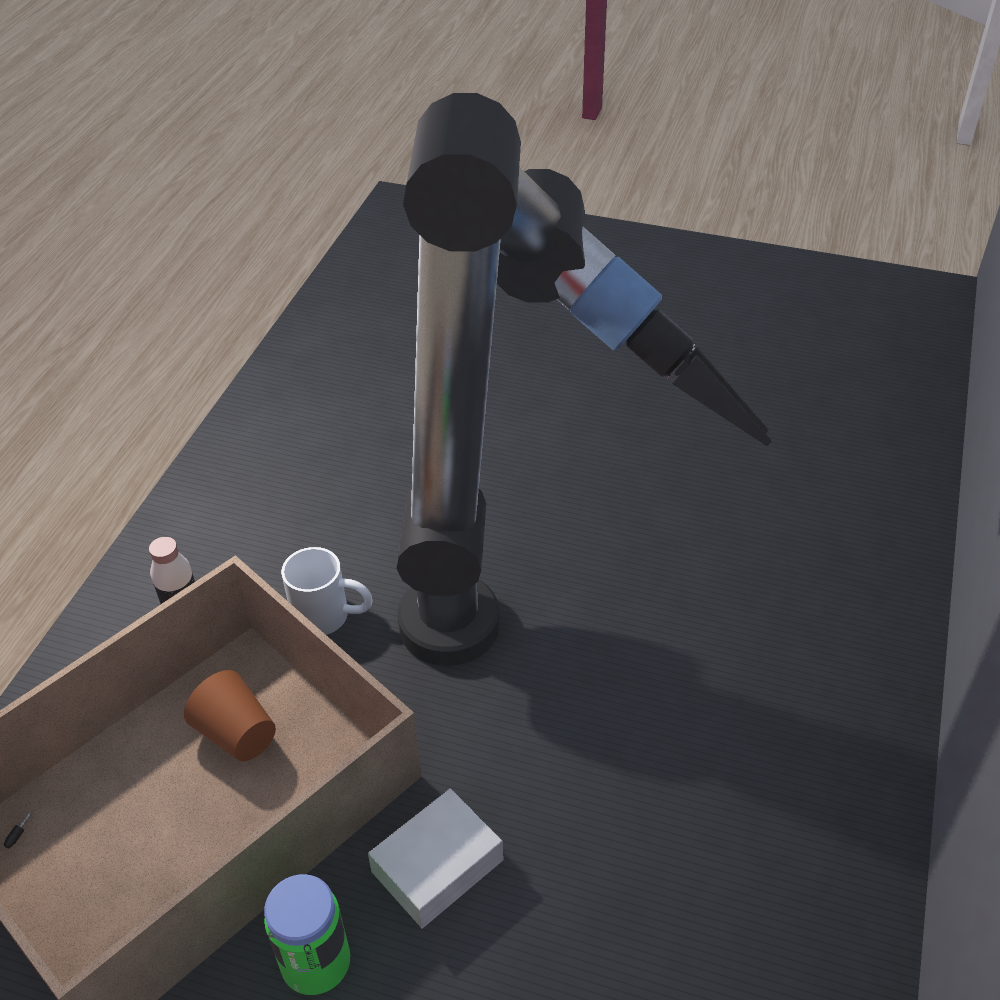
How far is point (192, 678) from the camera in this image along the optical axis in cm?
137.3

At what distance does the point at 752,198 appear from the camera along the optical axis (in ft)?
10.501

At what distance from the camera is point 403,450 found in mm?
1636

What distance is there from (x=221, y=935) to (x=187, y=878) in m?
0.082

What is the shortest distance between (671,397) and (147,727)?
32.97 inches

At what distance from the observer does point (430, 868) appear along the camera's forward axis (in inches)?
45.80

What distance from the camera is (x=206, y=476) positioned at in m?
1.607

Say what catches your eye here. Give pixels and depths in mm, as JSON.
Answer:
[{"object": "cup", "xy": [230, 715], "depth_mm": 1257}, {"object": "jar", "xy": [307, 934], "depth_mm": 1038}]

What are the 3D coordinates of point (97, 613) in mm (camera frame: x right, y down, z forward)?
(-486, 137, 1446)

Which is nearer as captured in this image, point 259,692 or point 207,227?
point 259,692

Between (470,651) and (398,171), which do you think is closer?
(470,651)

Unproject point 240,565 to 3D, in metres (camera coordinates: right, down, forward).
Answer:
(-0.289, 0.073, 1.336)

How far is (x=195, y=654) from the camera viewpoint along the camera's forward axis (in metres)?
1.372

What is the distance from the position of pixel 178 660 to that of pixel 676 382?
0.645 m

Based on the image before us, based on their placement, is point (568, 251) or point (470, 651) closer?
point (568, 251)

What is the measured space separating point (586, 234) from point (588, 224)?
887mm

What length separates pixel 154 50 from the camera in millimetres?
3876

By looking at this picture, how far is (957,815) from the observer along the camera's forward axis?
111.3cm
